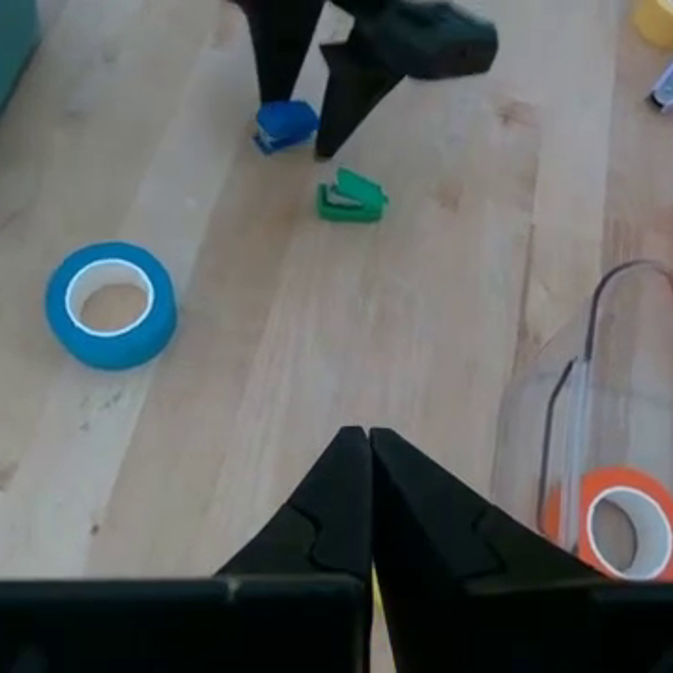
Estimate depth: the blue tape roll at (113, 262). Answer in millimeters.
The depth is 307 millimeters.
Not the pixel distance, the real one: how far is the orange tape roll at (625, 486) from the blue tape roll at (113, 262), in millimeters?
Best guess: 277 millimeters.
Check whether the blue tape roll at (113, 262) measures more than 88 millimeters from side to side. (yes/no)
no
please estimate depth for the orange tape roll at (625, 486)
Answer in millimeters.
Roughly 292 millimeters.
